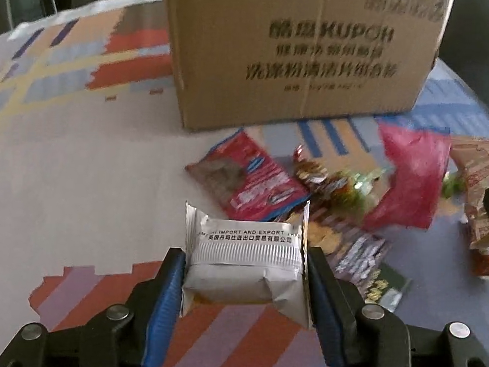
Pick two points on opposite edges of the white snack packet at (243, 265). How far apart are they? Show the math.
Actual size ~ 4.3 cm
Edges: (186, 265), (304, 266)
Apparent size = sqrt((304 - 186)**2 + (266 - 265)**2) = 118 px
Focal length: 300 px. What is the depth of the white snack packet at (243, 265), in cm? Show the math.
Distance = focal length * actual size / apparent size = 300 * 4.3 / 118 = 10.9 cm
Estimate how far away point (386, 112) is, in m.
0.270
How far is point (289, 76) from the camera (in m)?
0.220
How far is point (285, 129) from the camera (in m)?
0.256
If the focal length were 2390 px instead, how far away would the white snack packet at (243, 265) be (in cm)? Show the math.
Distance = focal length * actual size / apparent size = 2390 * 4.3 / 118 = 87.1 cm
